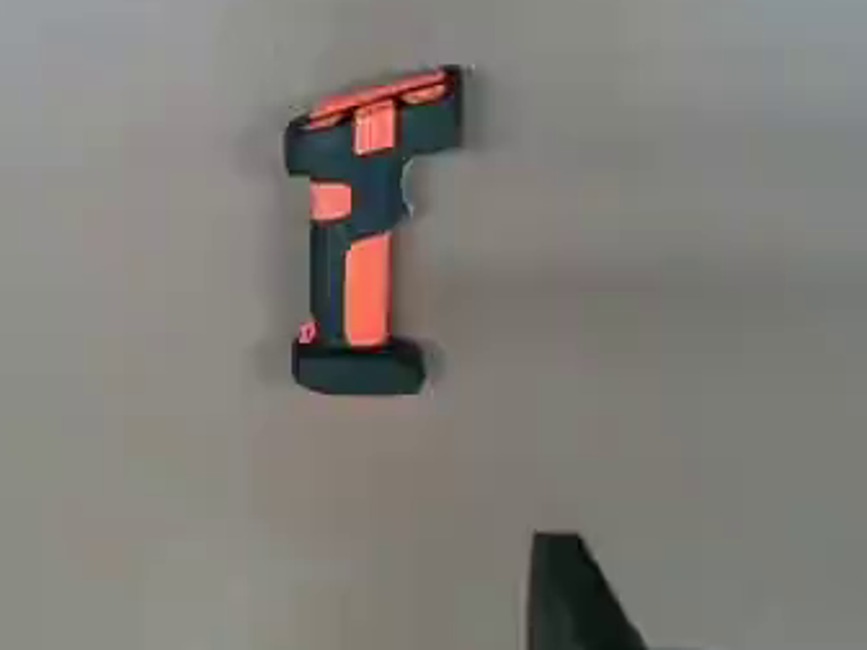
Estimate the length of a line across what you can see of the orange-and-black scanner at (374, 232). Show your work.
Real size ≈ 18.6 cm
Edge pixels: (374, 83), (374, 395)
Size in the image = 395 − 83 = 312 px
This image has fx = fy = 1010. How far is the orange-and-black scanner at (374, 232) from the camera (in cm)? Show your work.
Depth = focal length × real size ÷ size in the image = 1010 × 18.6 ÷ 312 = 60.2 cm
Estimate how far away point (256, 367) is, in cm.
62.8
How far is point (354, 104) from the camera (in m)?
0.546
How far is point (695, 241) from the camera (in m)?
0.605
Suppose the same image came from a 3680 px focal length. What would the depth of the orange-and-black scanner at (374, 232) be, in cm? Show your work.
Depth = focal length × real size ÷ size in the image = 3680 × 18.6 ÷ 312 = 219.4 cm
